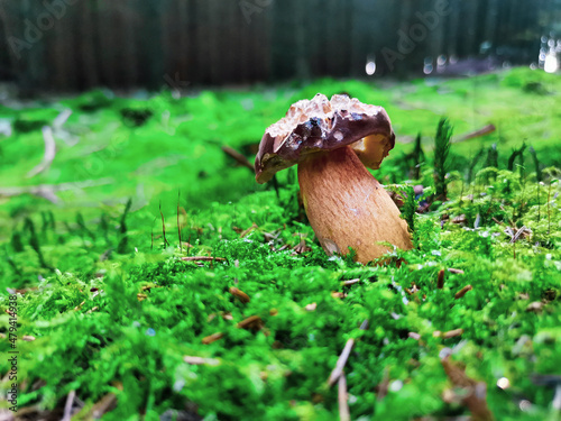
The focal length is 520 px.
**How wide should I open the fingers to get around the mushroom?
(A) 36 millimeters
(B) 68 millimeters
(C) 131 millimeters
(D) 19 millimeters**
(B) 68 millimeters

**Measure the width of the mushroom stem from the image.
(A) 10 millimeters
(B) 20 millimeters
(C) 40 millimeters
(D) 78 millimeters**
(C) 40 millimeters

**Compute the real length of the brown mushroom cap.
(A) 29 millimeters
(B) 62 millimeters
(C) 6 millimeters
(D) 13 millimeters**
(B) 62 millimeters

